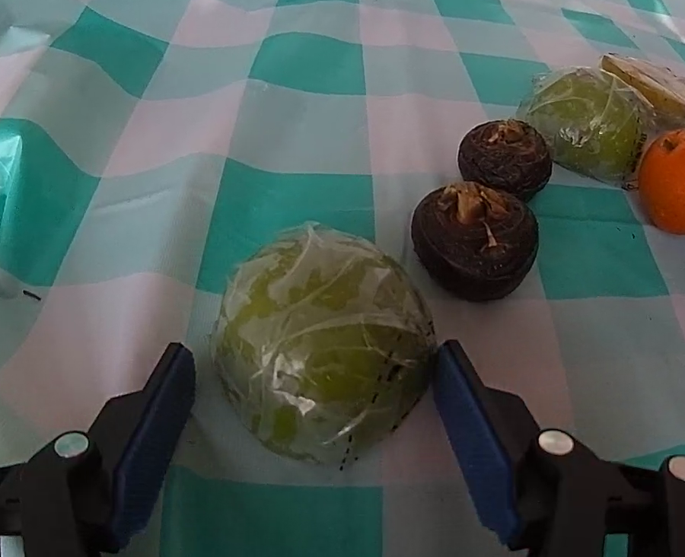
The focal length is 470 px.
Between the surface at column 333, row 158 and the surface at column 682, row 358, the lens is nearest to the surface at column 682, row 358.
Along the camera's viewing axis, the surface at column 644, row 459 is 11.1cm out.
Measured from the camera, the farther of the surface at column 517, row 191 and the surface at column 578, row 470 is the surface at column 517, row 191.
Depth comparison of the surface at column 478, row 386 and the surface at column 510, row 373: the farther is the surface at column 510, row 373.
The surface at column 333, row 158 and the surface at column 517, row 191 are 7.1cm apart.
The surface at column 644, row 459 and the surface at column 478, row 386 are 7.0cm apart.
